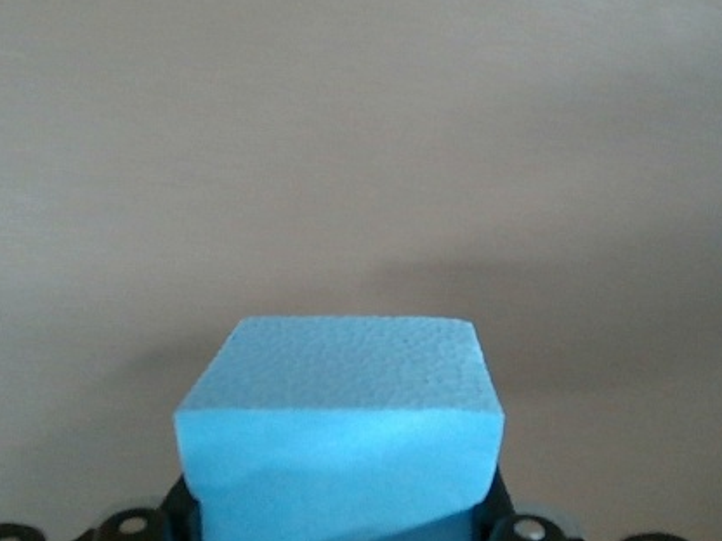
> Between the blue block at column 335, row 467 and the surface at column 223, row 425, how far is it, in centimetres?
2.2 cm.
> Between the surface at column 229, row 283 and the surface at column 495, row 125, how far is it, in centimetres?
11.1 cm.
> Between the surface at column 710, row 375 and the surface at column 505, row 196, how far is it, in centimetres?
10.5 cm.
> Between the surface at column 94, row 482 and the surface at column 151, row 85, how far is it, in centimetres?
14.8 cm.
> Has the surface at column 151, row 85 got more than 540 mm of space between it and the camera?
No.
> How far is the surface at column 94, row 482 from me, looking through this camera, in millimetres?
258 mm.
